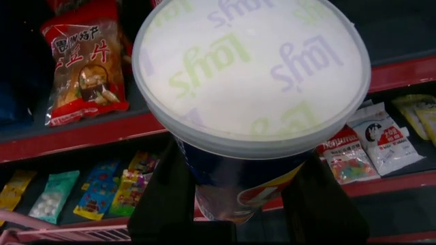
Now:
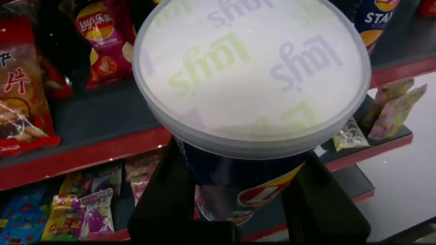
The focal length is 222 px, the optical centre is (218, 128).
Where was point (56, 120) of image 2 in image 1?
[128, 90]
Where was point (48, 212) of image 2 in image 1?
[119, 183]
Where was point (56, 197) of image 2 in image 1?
[125, 170]
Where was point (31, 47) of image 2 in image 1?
[114, 24]
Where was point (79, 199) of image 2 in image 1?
[143, 175]
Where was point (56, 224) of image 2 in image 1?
[123, 195]
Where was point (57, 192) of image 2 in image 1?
[127, 167]
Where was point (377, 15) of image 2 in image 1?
out of view
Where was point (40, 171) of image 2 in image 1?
[111, 134]
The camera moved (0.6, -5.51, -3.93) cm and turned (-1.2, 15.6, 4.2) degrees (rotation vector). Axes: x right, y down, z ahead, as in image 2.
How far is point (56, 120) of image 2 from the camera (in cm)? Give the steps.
In image 1: (128, 90)
Lens distortion: small
Without the rotation = (128, 90) rotated by (1.2, -15.6, -4.2) degrees = (43, 89)
Shift in y = 89 - 120 = -31 px
Pixels from centre = 89 - 128 = -39 px
Depth = (focal length × move down - pixels from centre × move ahead) / shift = (222 × (-5.51) - (-39) × (-3.93)) / (-31) = (-1223.22 - 153.27) / (-31) = -1376.49 / (-31) = 44.4 cm
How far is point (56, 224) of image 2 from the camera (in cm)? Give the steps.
In image 1: (123, 195)
Lens distortion: small
Without the rotation = (123, 195) rotated by (1.2, -15.6, -4.2) degrees = (47, 211)
Shift in y = 211 - 224 = -13 px
Pixels from centre = 211 - 128 = 83 px
Depth = (focal length × move down - pixels from centre × move ahead) / shift = (222 × (-5.51) - 83 × (-3.93)) / (-13) = (-1223.22 - (-326.19)) / (-13) = -897.03 / (-13) = 69.0 cm
